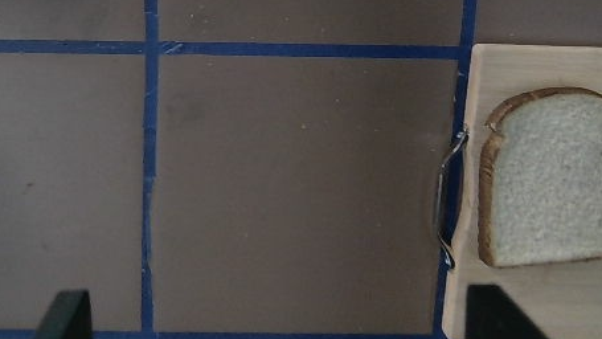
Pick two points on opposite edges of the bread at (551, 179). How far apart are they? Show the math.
True size ≈ 13.3 cm
Endpoints: (550, 89), (553, 261)
Size in the image = √((553 − 550)² + (261 − 89)²) = 172 px
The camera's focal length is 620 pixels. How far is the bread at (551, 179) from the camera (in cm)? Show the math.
Depth = focal length × true size ÷ size in the image = 620 × 13.3 ÷ 172 = 47.9 cm
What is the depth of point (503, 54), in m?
0.451
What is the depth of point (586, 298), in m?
0.480
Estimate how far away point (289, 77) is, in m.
0.465
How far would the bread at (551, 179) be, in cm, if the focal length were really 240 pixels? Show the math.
Depth = focal length × true size ÷ size in the image = 240 × 13.3 ÷ 172 = 18.6 cm
